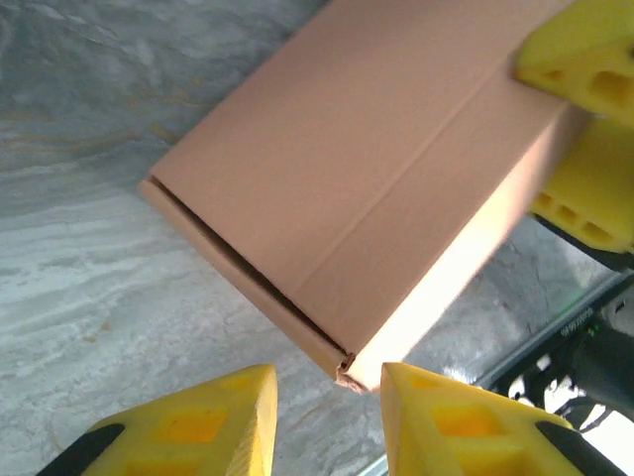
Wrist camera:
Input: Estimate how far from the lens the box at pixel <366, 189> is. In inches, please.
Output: 4.5 in.
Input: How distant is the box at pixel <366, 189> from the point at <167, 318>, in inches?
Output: 4.6 in.
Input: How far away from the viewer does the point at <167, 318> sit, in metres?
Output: 0.178 m.
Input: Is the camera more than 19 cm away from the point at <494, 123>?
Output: No.
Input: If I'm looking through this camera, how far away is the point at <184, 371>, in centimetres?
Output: 18.7 cm.
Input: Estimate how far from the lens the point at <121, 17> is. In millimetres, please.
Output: 146 mm.
